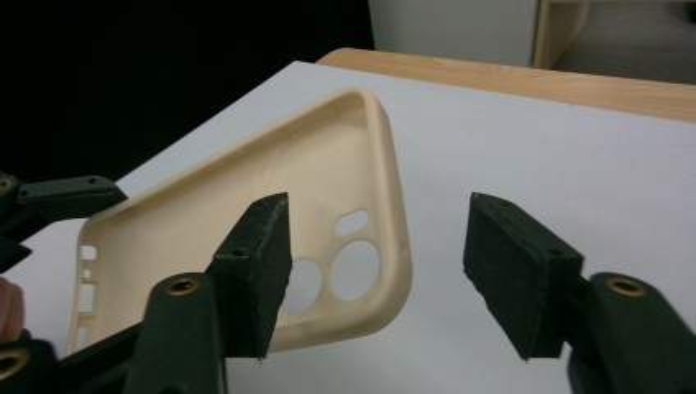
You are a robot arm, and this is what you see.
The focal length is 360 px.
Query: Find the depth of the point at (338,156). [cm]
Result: About 12.0 centimetres.
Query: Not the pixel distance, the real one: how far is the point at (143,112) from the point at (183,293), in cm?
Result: About 114.2 centimetres.
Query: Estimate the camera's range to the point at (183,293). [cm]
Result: About 6.1 centimetres.
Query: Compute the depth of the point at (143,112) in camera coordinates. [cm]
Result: About 102.3 centimetres.
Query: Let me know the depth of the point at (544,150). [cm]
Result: About 30.7 centimetres.
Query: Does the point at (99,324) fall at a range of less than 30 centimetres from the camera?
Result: Yes.
